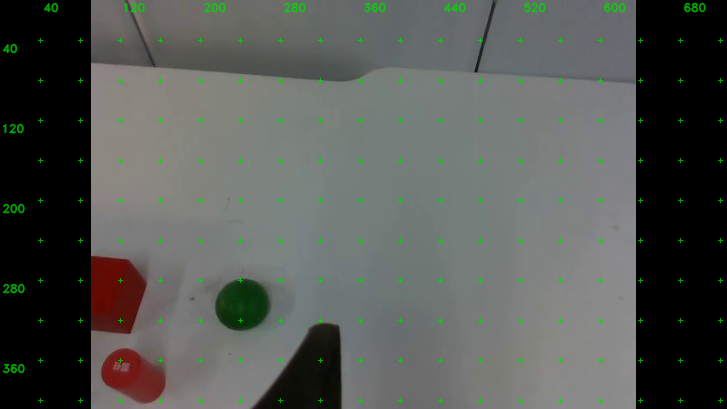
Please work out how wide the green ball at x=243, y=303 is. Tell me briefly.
4.6 centimetres

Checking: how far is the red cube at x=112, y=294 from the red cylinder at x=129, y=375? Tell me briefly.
Looks like 7.5 centimetres.

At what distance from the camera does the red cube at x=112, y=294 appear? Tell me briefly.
The camera is 42.1 centimetres from the red cube at x=112, y=294.

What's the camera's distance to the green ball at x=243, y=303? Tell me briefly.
It's about 43.3 centimetres away.

